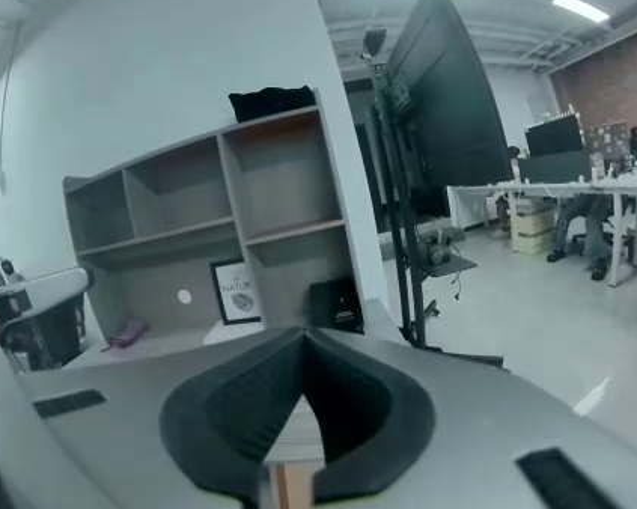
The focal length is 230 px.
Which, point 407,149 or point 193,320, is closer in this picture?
point 193,320

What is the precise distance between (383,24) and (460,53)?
2.166 meters

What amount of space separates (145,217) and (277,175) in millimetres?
423

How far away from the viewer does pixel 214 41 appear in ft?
1.593

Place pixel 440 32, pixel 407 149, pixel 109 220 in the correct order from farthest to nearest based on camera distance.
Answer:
pixel 407 149 → pixel 109 220 → pixel 440 32

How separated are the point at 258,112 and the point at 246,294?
0.536 meters

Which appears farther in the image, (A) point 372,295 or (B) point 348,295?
(A) point 372,295

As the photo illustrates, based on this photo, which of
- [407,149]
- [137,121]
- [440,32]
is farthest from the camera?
[407,149]

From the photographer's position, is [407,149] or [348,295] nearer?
[348,295]

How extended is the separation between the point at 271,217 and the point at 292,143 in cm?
22.6

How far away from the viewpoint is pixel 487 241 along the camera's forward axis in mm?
2733

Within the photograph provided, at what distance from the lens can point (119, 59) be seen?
18.37 inches

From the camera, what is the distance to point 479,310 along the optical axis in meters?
1.590

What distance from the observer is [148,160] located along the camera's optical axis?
488mm

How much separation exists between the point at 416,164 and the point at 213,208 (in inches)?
35.63

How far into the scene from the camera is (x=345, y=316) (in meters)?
0.561

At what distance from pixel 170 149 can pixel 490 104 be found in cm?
88.8

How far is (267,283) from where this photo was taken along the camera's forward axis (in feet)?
2.170

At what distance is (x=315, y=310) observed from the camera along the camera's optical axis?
594 millimetres

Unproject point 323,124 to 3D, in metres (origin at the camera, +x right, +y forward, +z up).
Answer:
(0.013, 0.470, 0.303)

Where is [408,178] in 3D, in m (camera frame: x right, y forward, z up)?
(0.475, 1.086, 0.382)

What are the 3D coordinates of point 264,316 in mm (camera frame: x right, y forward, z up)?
(-141, 588, -168)

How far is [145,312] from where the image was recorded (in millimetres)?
724
